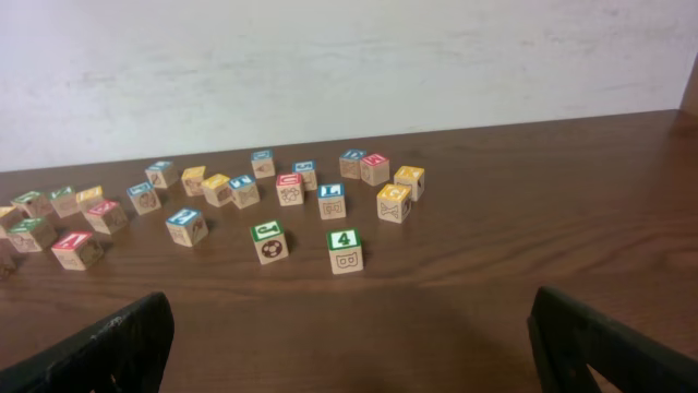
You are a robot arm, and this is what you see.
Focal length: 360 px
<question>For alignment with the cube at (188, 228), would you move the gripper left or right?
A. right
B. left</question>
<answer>B.</answer>
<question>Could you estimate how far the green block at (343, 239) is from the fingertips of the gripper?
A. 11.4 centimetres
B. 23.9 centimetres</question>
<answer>B.</answer>
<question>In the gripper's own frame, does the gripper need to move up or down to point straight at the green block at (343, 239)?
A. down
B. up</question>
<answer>A.</answer>
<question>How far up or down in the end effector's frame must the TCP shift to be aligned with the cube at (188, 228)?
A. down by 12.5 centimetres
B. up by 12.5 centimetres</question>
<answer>A.</answer>
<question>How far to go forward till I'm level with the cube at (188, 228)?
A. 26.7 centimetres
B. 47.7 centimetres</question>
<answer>A.</answer>
